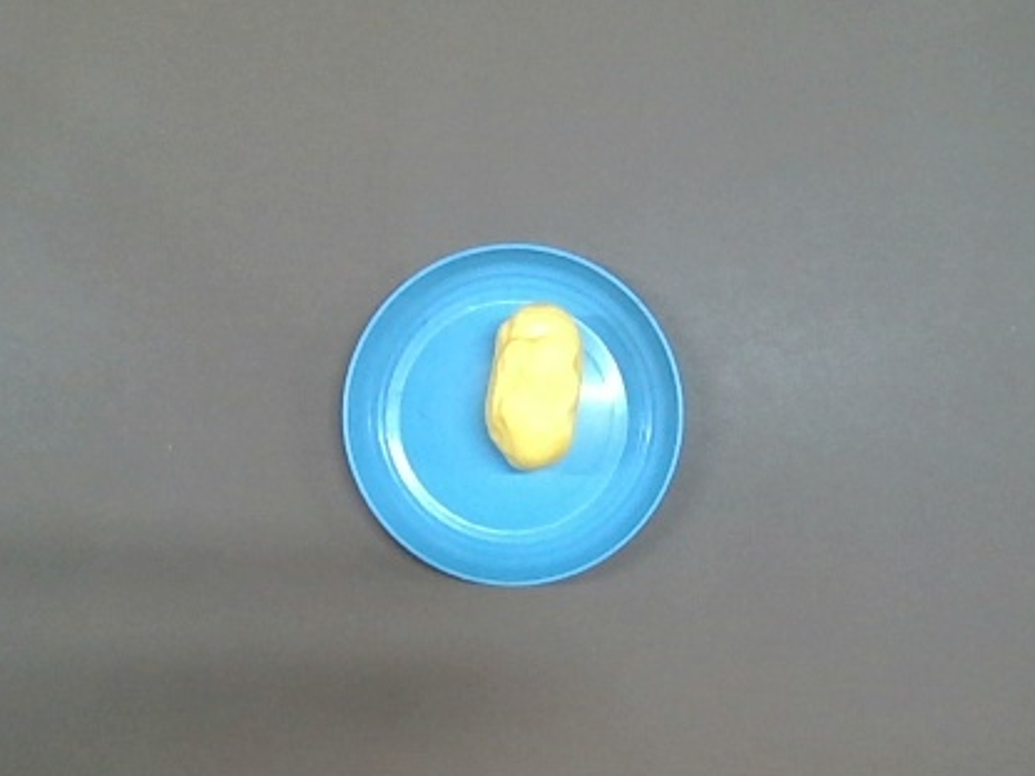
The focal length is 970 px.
<question>how wide would u say the plate is
Options: 20 cm | 39 cm</question>
<answer>20 cm</answer>
<question>please estimate depth for the plate
Options: 41 cm | 58 cm</question>
<answer>58 cm</answer>
